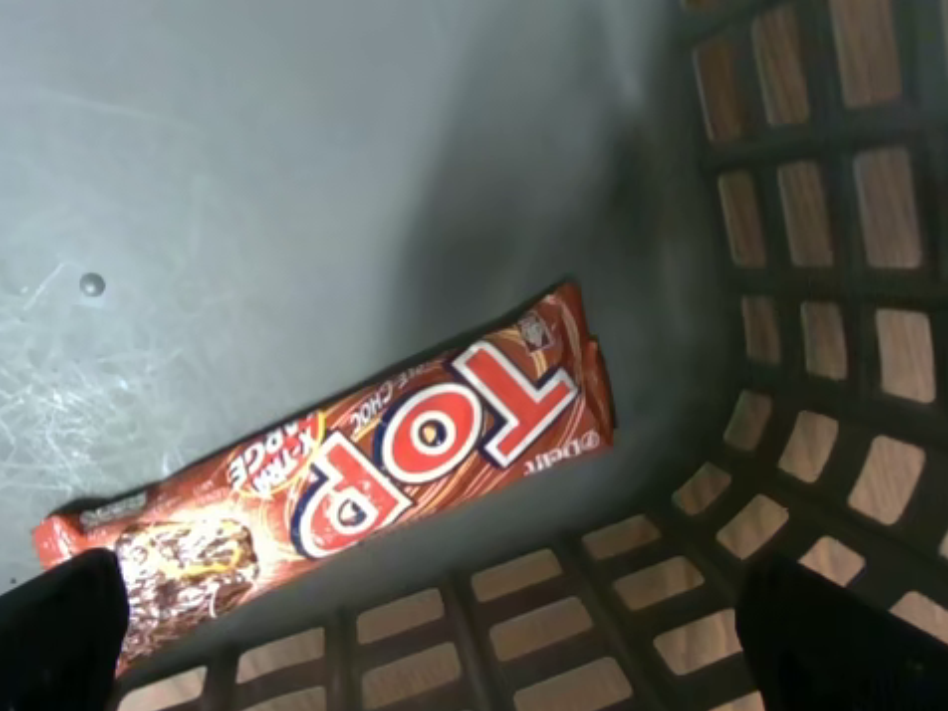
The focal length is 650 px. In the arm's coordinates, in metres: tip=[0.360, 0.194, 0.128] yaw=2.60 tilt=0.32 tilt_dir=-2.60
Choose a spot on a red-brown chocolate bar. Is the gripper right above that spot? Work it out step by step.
Red-brown chocolate bar: pixel (385, 469)
Going straight down, the gripper lands at: (371, 417)
Offset right in the image ≈ 0.004 m
Offset up in the image ≈ -0.015 m
Image right, in the arm's axes = (cos(yaw), sin(yaw)) = (cos(2.60), sin(2.60)) = (-0.857, 0.516)
Image up, in the arm's axes = (-sin(yaw), cos(yaw)) = (-0.516, -0.857)
Move = offset right · image right + offset up · image up = 0.004 · (-0.857, 0.516) + (-0.015) · (-0.516, -0.857) = (0.004, 0.015) m
Target = tip + move = (0.360, 0.194) + (0.004, 0.015) = (0.364, 0.209) m
Length of the move = √(0.004² + 0.015²) = 0.016 m
Lined up (within 0.02 m)? 0.016 < 0.02, so yes
